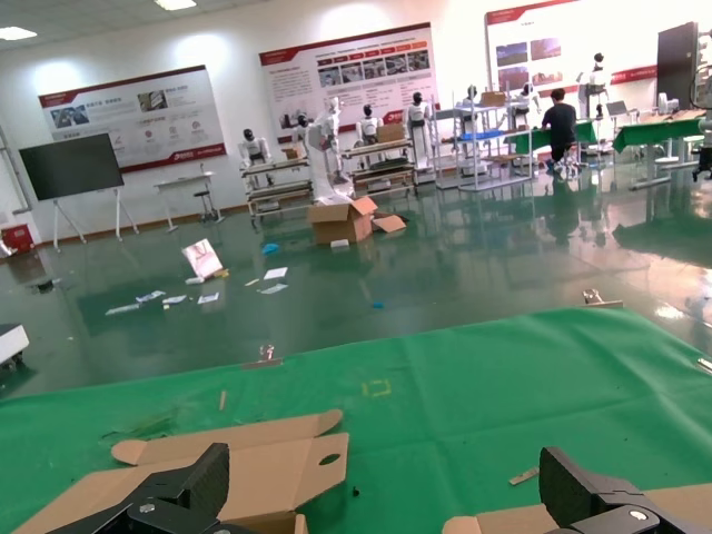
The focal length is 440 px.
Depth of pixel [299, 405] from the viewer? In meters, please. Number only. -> 0.629
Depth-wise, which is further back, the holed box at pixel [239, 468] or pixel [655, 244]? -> pixel [655, 244]
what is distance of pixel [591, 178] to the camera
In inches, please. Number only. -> 221.6
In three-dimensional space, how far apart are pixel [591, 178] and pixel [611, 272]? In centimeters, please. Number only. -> 329.3
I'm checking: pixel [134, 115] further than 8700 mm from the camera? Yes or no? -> No.
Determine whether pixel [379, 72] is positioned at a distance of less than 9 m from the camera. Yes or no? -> Yes.
